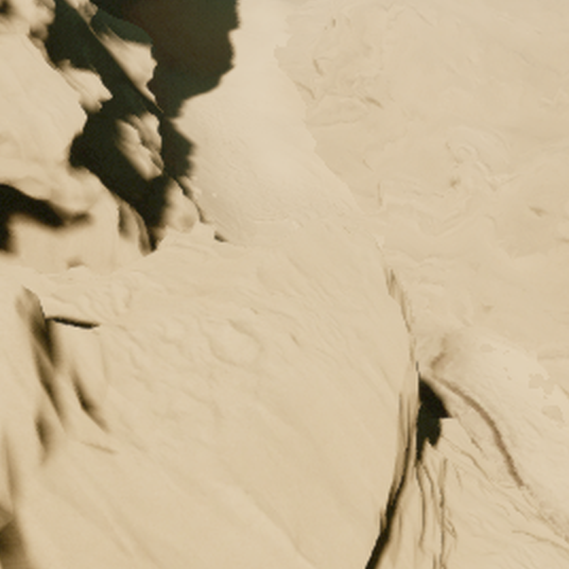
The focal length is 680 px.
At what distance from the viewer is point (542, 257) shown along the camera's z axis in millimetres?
31982

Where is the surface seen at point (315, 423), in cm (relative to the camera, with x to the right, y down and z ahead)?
(57, 239, 1136)

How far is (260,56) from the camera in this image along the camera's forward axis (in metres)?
47.7

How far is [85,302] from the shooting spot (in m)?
12.4

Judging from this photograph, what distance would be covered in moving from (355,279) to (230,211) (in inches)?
864

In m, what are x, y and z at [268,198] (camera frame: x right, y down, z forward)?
(-0.62, -4.46, 37.73)

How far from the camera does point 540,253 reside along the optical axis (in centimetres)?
3205

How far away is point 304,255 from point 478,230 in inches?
841

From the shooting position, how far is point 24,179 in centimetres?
2358

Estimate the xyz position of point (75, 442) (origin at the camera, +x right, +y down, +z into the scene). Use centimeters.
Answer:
(-282, 222, 961)

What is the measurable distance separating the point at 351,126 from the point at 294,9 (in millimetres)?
15757

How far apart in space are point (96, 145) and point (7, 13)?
496cm

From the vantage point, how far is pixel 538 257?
105ft

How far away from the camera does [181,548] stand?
31.2 ft

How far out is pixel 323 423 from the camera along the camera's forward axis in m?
11.5

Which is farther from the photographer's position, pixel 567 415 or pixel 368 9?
pixel 368 9

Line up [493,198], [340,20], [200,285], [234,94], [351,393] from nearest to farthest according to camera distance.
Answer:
[351,393] → [200,285] → [493,198] → [340,20] → [234,94]

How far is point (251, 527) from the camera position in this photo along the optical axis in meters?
9.91

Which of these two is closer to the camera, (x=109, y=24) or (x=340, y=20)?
(x=109, y=24)

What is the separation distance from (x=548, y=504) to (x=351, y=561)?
1816 centimetres

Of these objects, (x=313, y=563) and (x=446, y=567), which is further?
(x=446, y=567)

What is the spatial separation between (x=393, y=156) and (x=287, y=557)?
31037 millimetres

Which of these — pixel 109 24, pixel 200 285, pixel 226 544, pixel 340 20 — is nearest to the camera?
pixel 226 544
